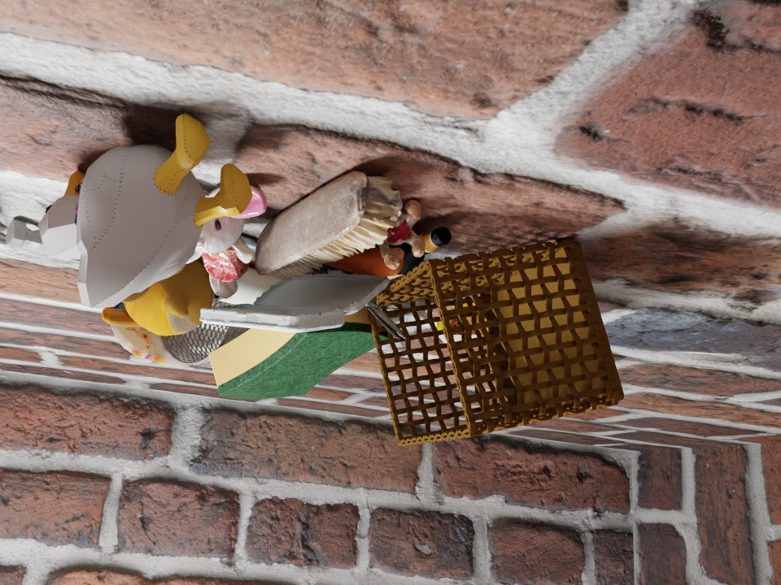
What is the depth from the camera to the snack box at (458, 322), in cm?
132.2
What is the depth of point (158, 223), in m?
0.738
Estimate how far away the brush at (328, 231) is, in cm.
90.9
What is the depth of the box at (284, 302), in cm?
98.7
